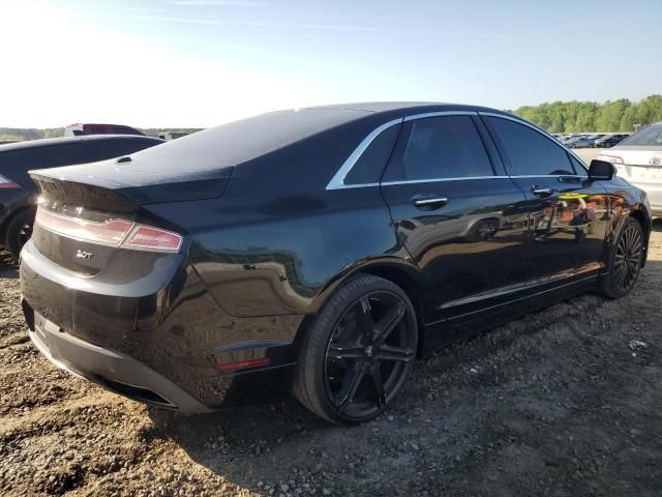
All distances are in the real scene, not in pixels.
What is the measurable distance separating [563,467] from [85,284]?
2223 mm

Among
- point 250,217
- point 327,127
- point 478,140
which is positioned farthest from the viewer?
point 478,140

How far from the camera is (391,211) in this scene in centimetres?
262

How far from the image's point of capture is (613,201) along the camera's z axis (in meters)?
4.25

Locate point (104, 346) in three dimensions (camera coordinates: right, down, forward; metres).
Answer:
(-0.90, 0.39, 2.07)

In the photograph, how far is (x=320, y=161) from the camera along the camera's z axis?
2.46m

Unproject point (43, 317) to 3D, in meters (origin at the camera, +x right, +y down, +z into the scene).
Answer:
(-1.30, 0.31, 2.36)

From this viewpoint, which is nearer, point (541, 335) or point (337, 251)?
point (337, 251)

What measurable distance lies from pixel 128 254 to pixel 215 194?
1.34 feet

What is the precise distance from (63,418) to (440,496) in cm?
182

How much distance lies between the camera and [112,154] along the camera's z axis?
6465 millimetres

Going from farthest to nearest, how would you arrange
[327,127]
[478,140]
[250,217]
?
[478,140] → [327,127] → [250,217]

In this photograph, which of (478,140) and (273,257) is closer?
(273,257)

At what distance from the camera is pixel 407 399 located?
292 centimetres

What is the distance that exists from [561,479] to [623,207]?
9.42 feet

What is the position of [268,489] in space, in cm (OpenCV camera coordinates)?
(-26, 100, 217)

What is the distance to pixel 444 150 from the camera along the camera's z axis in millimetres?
3078

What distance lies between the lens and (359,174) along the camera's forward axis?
8.49ft

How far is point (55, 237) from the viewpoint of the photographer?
235cm

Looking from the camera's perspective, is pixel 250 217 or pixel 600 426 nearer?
pixel 250 217

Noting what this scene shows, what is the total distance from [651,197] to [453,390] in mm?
5514

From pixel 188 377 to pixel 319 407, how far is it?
26.4 inches

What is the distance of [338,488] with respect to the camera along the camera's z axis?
2188mm
